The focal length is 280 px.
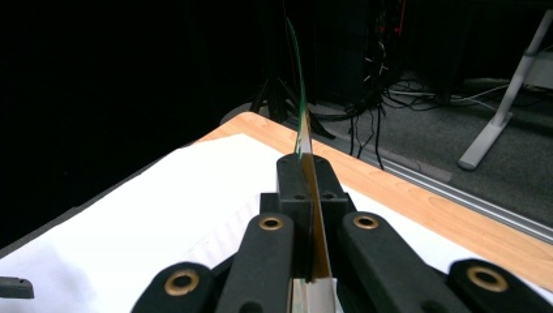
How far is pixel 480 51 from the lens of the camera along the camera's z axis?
165.7 cm

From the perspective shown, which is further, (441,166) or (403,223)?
(441,166)

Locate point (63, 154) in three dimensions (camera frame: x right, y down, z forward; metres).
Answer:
(-0.830, -0.007, 1.097)

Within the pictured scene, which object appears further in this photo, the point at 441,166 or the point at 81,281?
the point at 441,166

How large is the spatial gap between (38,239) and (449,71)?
65.64 inches

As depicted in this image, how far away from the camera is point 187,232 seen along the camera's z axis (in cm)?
38.5

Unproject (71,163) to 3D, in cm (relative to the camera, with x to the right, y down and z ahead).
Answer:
(-82.4, 3.0, 113.1)

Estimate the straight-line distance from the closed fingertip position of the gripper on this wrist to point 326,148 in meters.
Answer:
0.40

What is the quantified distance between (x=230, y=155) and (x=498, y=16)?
1800 millimetres

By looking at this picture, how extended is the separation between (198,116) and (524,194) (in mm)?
1502

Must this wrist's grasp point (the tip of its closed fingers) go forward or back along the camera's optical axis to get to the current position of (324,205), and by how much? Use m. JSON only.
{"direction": "back", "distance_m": 0.035}

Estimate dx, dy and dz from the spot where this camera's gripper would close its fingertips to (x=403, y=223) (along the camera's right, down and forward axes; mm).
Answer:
(150, 77, 239)

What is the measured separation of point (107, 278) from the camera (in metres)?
0.35

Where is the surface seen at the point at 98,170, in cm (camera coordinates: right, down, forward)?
(-77.0, 6.1, 122.3)

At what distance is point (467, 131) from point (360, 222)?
5.546ft

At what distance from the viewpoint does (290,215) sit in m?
0.08

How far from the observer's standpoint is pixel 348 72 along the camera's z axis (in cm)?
160.1

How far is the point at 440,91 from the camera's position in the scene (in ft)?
5.01

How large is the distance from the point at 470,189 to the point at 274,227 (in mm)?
1375

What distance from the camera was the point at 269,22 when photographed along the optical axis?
4.261ft

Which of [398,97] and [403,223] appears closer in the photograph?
[403,223]

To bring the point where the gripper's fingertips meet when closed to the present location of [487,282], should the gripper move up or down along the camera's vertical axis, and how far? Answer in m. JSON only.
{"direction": "down", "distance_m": 0.017}

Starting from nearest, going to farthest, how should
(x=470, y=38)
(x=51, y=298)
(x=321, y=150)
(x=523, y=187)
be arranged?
(x=51, y=298) < (x=321, y=150) < (x=523, y=187) < (x=470, y=38)

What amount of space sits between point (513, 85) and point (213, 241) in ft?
5.05

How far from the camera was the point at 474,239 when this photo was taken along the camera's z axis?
342 millimetres

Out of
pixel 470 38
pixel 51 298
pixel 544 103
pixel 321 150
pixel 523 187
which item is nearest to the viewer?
pixel 51 298

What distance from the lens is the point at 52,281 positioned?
352mm
